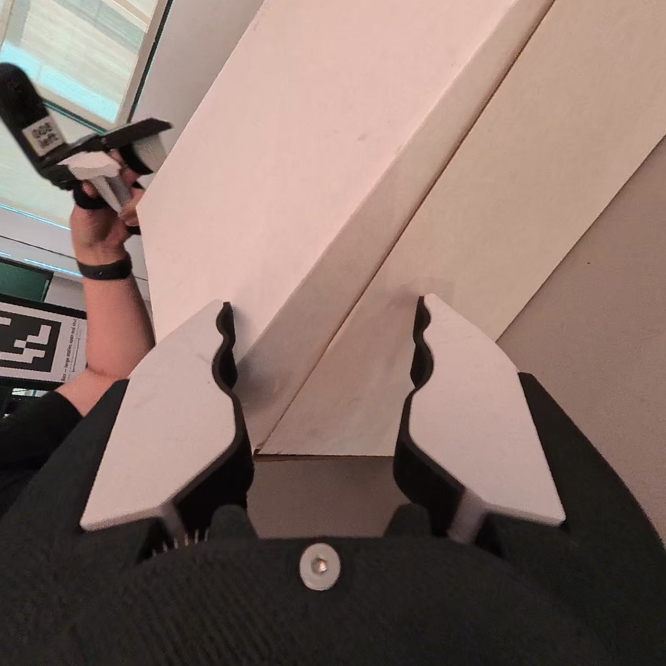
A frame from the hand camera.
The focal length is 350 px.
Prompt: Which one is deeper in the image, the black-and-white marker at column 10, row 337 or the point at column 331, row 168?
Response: black-and-white marker at column 10, row 337

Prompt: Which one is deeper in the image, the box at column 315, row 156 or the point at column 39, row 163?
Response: point at column 39, row 163

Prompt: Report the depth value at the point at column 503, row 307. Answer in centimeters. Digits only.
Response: 17.4

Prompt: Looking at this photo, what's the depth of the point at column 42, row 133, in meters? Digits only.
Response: 0.375

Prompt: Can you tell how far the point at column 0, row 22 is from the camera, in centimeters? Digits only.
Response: 190.0

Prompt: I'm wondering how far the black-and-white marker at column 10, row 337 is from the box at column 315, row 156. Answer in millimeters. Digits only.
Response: 966

